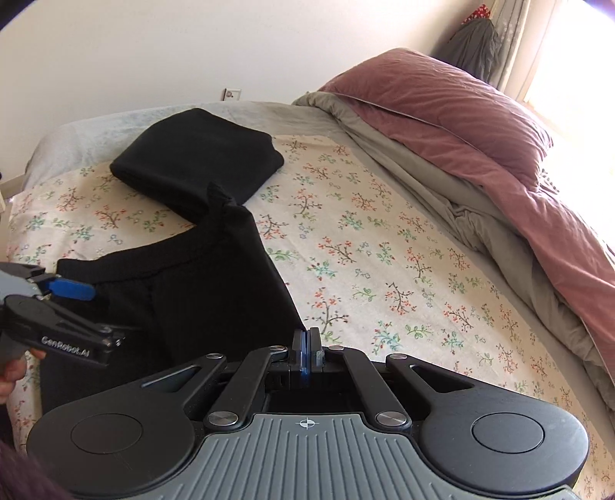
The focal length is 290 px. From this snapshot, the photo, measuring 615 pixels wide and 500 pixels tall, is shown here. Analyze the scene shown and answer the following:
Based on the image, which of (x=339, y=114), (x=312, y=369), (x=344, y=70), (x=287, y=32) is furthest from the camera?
(x=344, y=70)

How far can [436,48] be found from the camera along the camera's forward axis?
5.248 ft

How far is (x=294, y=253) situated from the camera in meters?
0.408

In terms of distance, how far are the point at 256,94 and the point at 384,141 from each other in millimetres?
976

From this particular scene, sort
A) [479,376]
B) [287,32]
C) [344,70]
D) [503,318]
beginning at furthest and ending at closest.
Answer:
[344,70] > [287,32] > [503,318] > [479,376]

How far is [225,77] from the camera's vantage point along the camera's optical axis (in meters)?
1.147

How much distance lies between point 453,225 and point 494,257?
0.116 metres

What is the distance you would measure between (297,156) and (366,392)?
58.7 centimetres

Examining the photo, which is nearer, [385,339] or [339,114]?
[385,339]

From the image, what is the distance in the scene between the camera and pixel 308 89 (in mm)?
1446

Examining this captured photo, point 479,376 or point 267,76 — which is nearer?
point 479,376

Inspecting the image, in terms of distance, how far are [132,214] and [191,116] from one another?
251 mm

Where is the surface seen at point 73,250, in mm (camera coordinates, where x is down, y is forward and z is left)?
(-21, 298, 325)

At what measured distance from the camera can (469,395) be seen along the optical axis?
6.0 centimetres

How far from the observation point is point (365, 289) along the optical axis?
1.301ft

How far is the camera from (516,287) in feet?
1.576

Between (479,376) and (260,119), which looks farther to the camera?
(260,119)

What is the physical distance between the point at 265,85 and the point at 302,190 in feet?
3.796

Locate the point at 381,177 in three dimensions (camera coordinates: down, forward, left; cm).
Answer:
(-21.1, 64.5, -17.3)

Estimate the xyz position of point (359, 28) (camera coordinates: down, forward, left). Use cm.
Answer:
(-139.6, 124.0, -29.7)

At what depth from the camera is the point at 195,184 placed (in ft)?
1.243

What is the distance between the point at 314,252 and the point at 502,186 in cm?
42.7

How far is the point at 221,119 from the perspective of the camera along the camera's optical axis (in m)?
0.519
